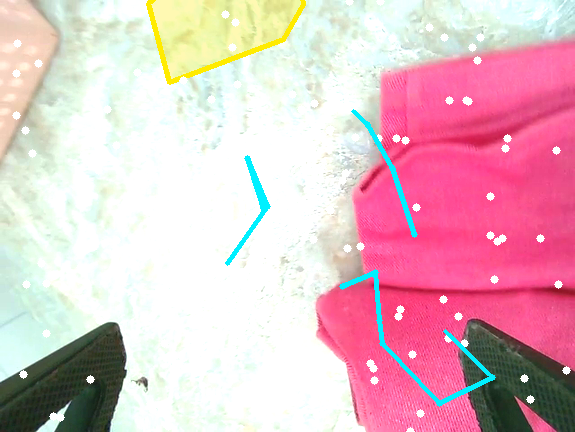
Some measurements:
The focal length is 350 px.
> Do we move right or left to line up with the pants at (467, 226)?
right
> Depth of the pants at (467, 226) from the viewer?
18.9 cm
